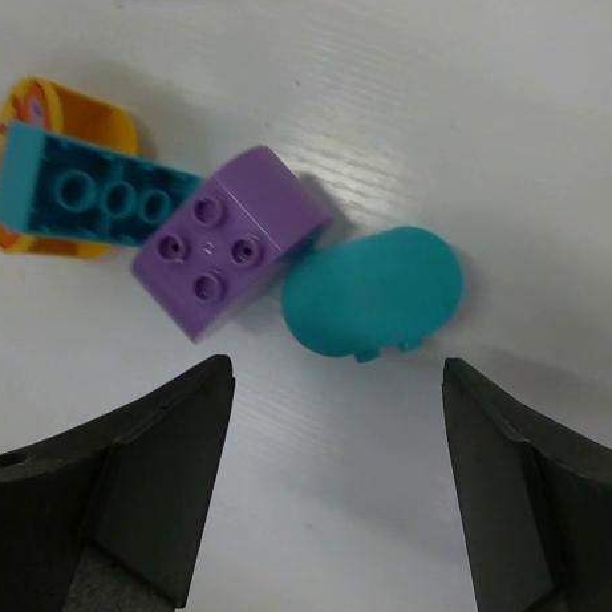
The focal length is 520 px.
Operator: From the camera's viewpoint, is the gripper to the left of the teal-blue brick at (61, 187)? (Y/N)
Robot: N
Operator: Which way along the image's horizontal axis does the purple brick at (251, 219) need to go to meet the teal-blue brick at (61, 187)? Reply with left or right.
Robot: left
